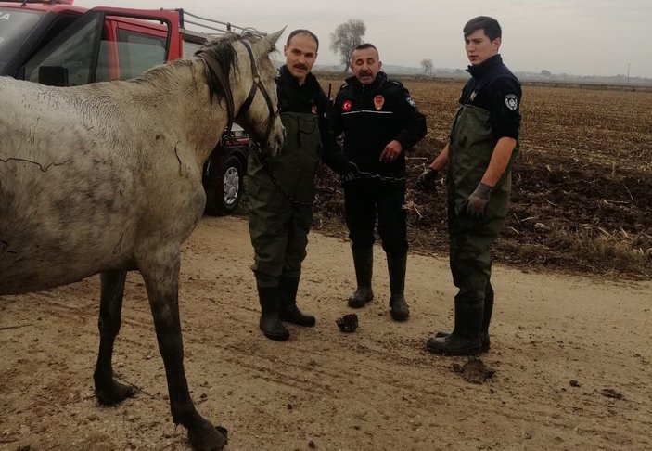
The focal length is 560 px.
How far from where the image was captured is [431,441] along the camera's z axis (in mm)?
3053

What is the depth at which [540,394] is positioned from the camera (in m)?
3.62

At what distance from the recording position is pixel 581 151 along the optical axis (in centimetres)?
1445

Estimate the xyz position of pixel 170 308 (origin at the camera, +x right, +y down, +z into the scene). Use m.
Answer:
(-0.78, 0.42, 2.83)

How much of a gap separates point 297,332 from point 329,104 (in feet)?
5.96

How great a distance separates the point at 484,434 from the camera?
3.14 metres

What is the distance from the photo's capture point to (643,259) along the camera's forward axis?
6555mm

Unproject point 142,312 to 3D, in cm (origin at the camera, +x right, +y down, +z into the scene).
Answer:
(-147, 69, 452)

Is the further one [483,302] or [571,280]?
[571,280]

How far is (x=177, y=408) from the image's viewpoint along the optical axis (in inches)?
114

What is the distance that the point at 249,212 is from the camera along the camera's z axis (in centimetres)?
426

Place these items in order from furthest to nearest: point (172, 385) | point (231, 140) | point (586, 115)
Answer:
point (586, 115) > point (231, 140) > point (172, 385)

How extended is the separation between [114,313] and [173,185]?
3.21 ft

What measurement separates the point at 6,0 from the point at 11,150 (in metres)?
5.49

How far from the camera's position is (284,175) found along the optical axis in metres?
4.13

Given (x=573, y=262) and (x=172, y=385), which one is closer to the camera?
(x=172, y=385)

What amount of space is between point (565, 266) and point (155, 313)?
5.12 meters

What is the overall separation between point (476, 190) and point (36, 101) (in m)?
2.60

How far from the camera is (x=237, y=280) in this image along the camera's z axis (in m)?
5.51

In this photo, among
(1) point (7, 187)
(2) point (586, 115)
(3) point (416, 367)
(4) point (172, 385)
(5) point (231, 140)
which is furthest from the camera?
(2) point (586, 115)

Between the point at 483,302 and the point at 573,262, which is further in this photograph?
the point at 573,262

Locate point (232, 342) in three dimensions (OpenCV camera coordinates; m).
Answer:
(-0.69, 0.86, 4.13)

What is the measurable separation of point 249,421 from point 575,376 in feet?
7.49
